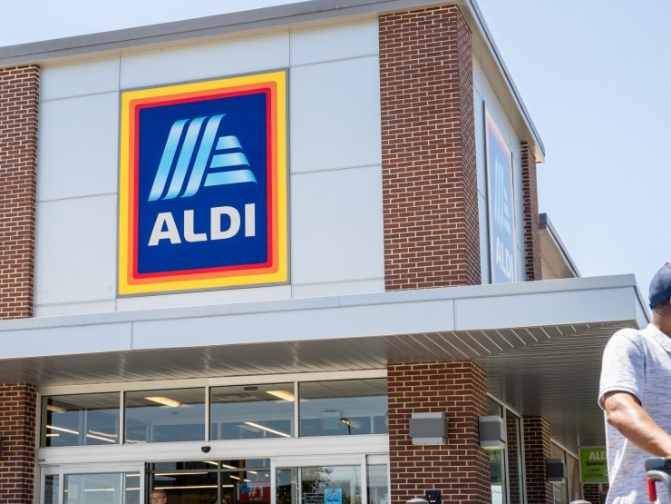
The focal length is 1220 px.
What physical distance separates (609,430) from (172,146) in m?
12.7

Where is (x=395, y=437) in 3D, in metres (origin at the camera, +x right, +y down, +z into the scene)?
(0.75, 2.29, 15.17)

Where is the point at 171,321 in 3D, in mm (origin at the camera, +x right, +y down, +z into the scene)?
(-1898, 810, 14103)

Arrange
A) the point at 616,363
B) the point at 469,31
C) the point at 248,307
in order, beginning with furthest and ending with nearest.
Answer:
the point at 469,31 > the point at 248,307 > the point at 616,363

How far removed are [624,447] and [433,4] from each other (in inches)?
481

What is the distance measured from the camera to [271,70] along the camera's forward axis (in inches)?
650

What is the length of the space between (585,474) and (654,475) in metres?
23.5

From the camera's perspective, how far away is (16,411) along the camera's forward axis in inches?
648

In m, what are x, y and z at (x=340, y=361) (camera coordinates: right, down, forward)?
(0.06, 1.38, 15.35)

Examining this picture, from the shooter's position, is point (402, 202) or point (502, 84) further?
point (502, 84)

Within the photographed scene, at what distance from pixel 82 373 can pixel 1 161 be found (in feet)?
11.2

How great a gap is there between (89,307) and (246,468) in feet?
9.98

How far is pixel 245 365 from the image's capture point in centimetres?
1556

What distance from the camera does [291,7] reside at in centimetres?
1628

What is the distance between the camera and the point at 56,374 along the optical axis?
16.0m

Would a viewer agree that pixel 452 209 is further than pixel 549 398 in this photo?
No

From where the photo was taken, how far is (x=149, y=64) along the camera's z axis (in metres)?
17.1

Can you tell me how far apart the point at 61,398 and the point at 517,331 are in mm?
6970

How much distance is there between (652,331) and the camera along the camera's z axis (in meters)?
4.61

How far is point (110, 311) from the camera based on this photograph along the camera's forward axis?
16.4m

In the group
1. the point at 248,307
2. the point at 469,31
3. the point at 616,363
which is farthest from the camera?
the point at 469,31

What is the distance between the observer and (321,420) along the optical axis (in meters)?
15.9

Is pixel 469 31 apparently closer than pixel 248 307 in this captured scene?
No
